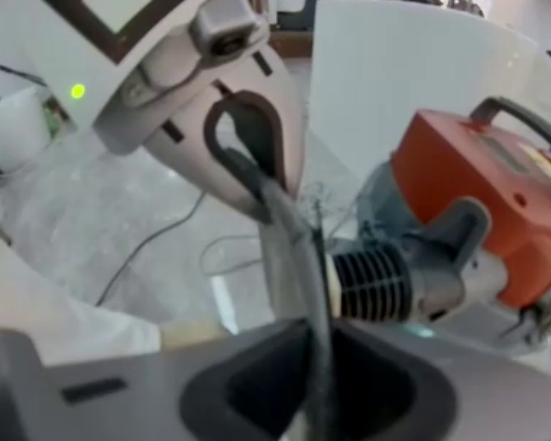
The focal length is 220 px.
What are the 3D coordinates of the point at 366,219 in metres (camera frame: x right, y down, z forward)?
(0.095, -0.001, 0.214)

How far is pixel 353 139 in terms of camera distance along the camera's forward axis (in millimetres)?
711

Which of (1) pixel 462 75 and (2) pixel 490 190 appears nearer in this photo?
(2) pixel 490 190

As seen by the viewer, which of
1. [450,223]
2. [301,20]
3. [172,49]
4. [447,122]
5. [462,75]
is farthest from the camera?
[301,20]

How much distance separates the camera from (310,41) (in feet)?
7.205

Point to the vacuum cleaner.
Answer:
(506, 190)

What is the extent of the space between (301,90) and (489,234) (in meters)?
1.704

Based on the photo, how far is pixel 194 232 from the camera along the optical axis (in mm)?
664

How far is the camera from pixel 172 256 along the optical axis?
0.613 m

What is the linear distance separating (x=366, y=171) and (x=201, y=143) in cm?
69.8

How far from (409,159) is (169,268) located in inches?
24.48

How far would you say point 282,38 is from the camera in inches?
82.90

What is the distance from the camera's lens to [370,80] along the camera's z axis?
518 mm

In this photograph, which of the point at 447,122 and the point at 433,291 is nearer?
the point at 433,291

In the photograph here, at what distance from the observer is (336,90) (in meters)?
0.700

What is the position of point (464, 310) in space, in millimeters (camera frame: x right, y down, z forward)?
(143, 73, 121)

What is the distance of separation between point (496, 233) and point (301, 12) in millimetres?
3455

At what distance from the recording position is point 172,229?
67.6 cm
